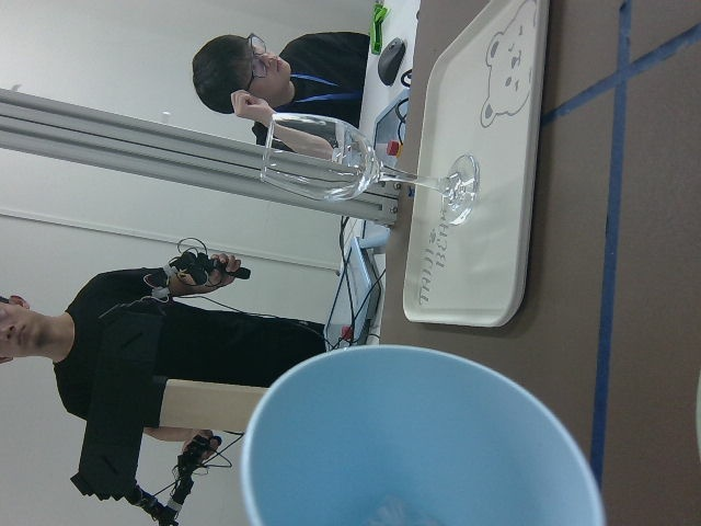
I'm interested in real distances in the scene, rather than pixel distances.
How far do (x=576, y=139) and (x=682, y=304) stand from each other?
0.476ft

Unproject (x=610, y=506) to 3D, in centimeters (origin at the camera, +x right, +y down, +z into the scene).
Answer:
(14.2, 13.2, 27.8)

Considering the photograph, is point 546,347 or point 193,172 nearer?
point 546,347

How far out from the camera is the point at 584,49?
1.174ft

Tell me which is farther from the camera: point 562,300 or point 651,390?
point 562,300

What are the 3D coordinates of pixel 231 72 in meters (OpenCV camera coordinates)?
(-0.318, -0.514, 1.356)

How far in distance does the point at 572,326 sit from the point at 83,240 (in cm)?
240.1

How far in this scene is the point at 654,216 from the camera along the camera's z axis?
279mm

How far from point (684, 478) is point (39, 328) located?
5.565 feet

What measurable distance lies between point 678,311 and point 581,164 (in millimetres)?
127

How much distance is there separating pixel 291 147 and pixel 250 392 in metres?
0.893

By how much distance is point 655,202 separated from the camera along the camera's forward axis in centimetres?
28.0

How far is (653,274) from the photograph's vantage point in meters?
0.274

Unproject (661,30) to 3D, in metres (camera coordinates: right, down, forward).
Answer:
(0.180, -0.137, 0.293)

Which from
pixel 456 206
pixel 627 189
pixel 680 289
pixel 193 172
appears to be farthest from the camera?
pixel 193 172

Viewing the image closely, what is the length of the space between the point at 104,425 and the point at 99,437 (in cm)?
2.8

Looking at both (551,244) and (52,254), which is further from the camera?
(52,254)

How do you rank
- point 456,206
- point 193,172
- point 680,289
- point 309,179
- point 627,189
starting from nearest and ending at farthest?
point 680,289, point 627,189, point 309,179, point 456,206, point 193,172

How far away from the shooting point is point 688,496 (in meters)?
0.236

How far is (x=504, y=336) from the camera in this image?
1.314 ft

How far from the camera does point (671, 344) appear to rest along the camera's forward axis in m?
0.256

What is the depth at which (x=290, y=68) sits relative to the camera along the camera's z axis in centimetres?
153.4

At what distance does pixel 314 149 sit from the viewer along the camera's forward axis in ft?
1.459
